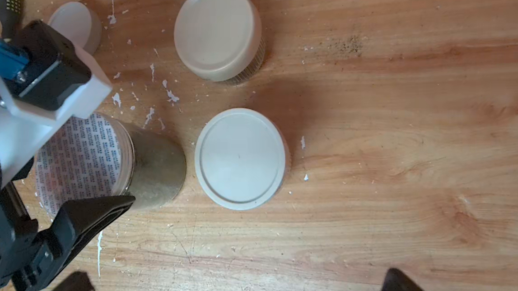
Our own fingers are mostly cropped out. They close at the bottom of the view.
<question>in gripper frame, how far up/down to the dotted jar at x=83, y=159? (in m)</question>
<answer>0.05m down.</answer>
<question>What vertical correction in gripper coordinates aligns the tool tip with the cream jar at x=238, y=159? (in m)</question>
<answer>0.06m down.</answer>
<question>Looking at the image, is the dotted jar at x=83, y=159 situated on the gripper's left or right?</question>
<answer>Left.</answer>
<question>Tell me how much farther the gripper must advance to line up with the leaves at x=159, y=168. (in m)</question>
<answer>0.17m.</answer>
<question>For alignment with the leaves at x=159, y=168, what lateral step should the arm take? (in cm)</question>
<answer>7cm left.</answer>
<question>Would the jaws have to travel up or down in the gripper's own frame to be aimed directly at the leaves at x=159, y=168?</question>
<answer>Down.</answer>
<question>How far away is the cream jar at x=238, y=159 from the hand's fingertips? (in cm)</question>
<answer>16cm.</answer>
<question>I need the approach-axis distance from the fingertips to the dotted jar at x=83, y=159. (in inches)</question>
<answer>5in.</answer>
